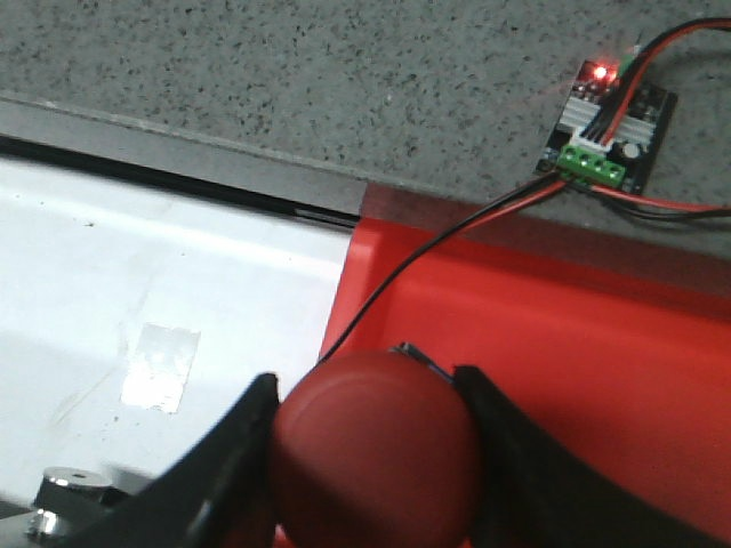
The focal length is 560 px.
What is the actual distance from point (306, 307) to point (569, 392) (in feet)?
0.437

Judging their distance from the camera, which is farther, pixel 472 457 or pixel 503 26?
pixel 503 26

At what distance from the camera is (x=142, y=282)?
0.973 feet

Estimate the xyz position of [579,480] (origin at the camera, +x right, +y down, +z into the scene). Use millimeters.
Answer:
(28, 28, 73)

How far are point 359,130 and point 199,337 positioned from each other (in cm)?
14.1

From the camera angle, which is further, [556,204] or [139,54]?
[139,54]

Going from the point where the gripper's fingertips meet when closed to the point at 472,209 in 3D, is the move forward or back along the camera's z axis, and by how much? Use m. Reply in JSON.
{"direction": "forward", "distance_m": 0.088}

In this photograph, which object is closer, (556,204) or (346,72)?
(556,204)

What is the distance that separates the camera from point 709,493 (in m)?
0.249

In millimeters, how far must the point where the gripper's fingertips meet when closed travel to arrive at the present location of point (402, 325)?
165

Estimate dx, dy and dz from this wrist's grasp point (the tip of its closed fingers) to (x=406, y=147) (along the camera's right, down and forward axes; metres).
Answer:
(0.013, -0.074, 0.091)

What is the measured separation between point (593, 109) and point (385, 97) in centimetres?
7.4

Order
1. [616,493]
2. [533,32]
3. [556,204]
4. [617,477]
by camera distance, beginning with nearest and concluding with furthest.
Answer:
[616,493], [556,204], [533,32], [617,477]

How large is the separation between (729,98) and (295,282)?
0.659 ft

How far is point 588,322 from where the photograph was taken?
275 millimetres

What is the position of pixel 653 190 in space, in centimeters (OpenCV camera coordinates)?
(10.0, -2.4, 19.4)

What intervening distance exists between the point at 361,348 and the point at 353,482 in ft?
0.582

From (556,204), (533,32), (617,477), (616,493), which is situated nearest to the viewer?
(616,493)

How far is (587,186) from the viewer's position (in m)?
0.192

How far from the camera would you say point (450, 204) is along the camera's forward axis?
0.673 feet

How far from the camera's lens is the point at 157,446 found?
0.880ft

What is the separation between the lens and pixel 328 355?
0.233m

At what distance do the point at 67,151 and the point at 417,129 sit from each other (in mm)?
214

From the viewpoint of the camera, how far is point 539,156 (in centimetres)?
20.2

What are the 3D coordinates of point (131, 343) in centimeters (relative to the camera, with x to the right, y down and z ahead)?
(-11.6, 4.2, 28.6)

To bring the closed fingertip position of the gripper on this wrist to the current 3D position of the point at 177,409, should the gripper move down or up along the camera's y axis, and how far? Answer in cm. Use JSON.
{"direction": "down", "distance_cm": 4.0}

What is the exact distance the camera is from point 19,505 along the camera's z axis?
0.262m
